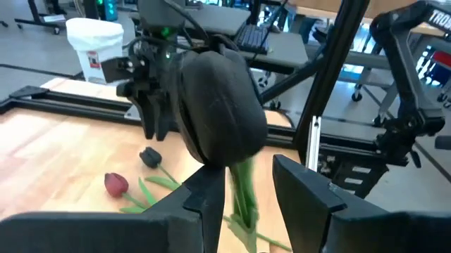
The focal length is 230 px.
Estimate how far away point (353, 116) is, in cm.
231.0
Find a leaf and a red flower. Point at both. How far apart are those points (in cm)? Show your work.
Leaf: pixel (149, 197), depth ≈ 42.1 cm
Red flower: pixel (116, 183), depth ≈ 39.8 cm
Difference across the image ≈ 5.9 cm
Depth difference = 42.1 - 39.8 = 2.3 cm
Straight-line distance = √(difference across the image² + depth difference²) = √(5.9² + 2.3²) = 6.3 cm
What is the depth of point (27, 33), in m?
3.657
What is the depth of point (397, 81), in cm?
54.4
